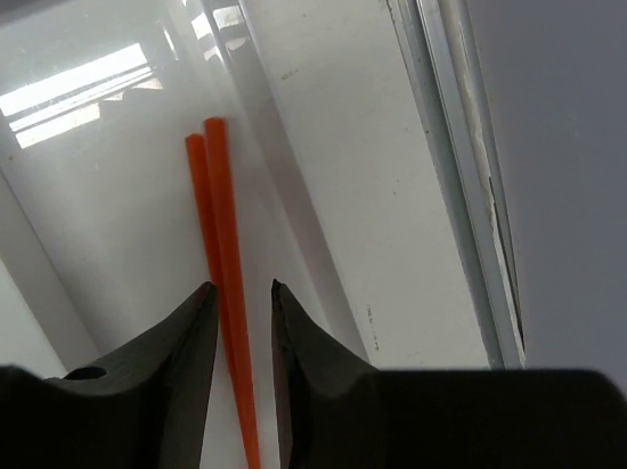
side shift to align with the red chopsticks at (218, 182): 1 centimetre left
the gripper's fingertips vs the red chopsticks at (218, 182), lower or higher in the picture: lower
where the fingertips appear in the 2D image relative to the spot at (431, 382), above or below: above
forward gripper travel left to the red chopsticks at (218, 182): 4 centimetres
